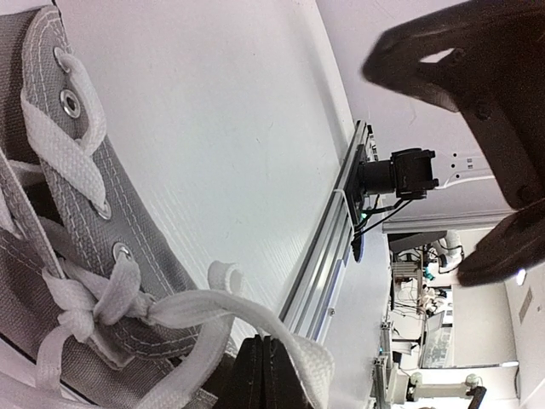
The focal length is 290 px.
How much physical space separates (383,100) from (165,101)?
1.872 ft

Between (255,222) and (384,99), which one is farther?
(384,99)

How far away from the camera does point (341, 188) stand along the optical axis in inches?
17.41

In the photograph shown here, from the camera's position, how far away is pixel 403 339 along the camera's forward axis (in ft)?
7.554

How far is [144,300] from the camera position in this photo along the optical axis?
7.1 centimetres

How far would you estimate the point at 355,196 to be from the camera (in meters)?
0.475

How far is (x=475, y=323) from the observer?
3.299 metres

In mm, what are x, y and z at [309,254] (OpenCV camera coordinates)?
(53, 65, 337)

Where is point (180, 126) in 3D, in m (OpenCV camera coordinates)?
(-0.054, -0.046, 0.176)

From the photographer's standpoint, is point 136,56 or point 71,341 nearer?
point 71,341

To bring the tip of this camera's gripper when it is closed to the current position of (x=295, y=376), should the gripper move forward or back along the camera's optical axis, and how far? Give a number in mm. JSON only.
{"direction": "back", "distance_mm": 26}

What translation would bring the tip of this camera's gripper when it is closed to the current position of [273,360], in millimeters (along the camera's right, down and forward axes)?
(2, -6, -19)

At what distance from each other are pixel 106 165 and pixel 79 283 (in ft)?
0.119

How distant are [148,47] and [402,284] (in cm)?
338.2

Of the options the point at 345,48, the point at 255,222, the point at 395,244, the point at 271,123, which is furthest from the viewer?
the point at 395,244

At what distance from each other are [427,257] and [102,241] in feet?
11.527

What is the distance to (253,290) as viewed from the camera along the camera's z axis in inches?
9.10

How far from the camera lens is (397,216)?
2.500 feet

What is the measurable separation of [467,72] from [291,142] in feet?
0.780

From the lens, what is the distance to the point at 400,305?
2665mm

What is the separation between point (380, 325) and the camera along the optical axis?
2.333 feet

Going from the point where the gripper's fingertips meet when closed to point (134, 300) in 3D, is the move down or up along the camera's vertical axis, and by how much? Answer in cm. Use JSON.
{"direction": "up", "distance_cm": 2.5}

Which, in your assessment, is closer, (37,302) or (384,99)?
(37,302)

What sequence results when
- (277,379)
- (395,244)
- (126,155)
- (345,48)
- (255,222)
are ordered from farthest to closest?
(395,244) → (345,48) → (255,222) → (126,155) → (277,379)

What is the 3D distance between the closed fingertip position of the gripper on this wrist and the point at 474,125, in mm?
120

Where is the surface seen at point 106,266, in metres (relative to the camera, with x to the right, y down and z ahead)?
(-0.041, 0.017, 0.065)

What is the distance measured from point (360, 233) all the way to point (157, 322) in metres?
0.478
